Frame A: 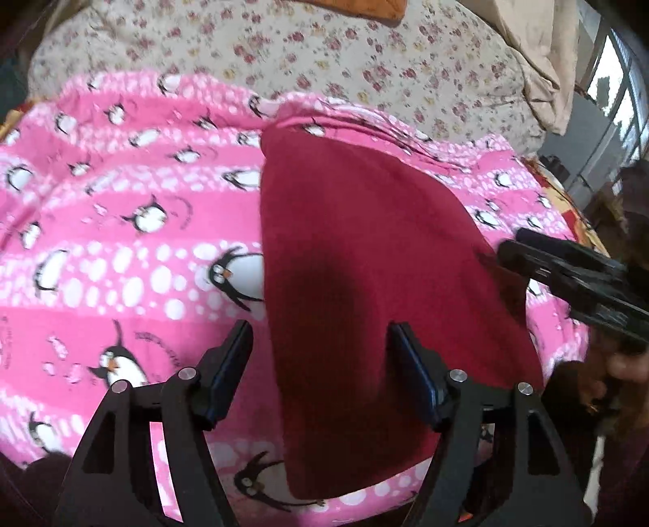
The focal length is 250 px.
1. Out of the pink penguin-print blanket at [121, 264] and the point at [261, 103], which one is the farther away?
point at [261, 103]
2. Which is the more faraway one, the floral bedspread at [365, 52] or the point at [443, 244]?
floral bedspread at [365, 52]
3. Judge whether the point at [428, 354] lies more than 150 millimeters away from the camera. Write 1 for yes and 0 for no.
0
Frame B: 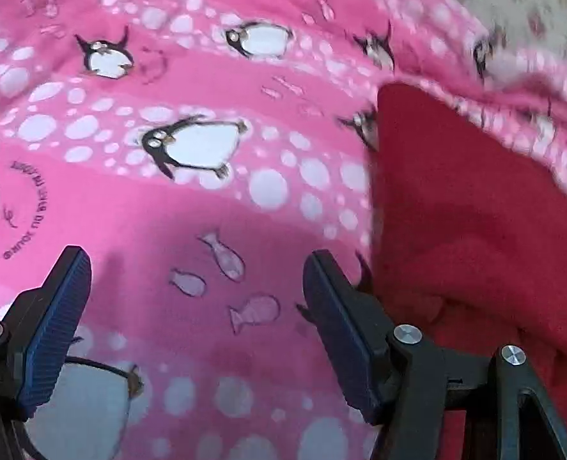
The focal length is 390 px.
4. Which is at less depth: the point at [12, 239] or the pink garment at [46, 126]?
point at [12, 239]
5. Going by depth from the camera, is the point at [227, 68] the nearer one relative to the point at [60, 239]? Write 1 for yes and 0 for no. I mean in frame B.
0
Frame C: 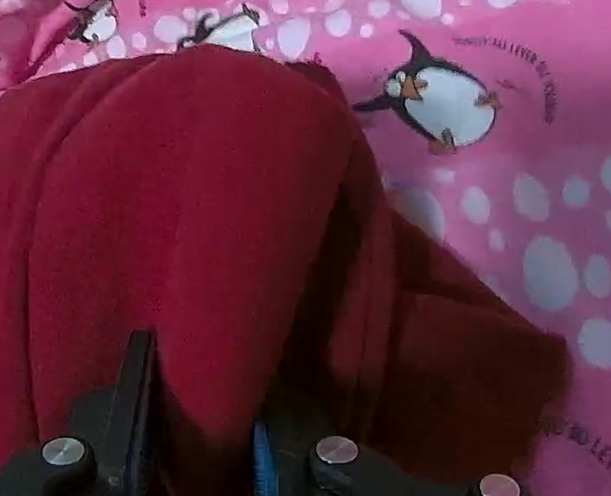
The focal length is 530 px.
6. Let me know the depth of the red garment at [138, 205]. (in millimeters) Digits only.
122
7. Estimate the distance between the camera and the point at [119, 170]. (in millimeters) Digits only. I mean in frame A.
221
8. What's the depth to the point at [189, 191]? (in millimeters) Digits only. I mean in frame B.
172
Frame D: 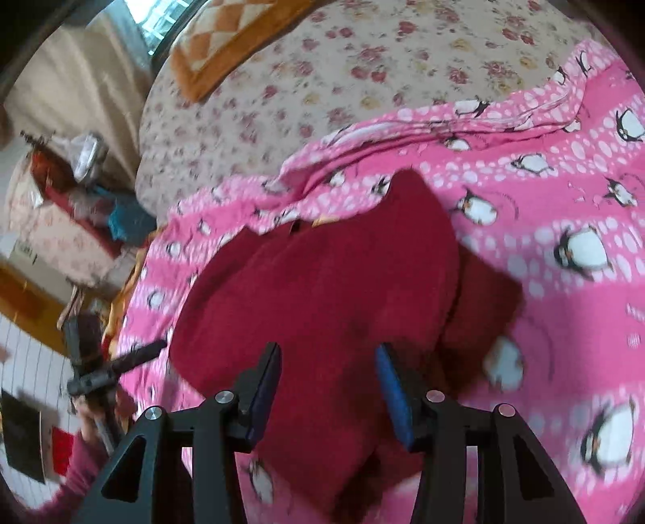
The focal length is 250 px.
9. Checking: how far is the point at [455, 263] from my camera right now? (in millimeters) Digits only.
146
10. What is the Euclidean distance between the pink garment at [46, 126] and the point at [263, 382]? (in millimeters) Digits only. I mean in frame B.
172
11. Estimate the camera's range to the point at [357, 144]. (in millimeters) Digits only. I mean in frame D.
296
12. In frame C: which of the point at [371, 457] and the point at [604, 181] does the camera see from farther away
point at [604, 181]
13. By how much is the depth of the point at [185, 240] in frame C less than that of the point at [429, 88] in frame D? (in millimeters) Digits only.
129
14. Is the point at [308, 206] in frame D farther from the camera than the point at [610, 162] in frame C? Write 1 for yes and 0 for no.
1
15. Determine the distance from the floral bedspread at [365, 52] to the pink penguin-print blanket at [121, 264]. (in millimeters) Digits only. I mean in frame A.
553
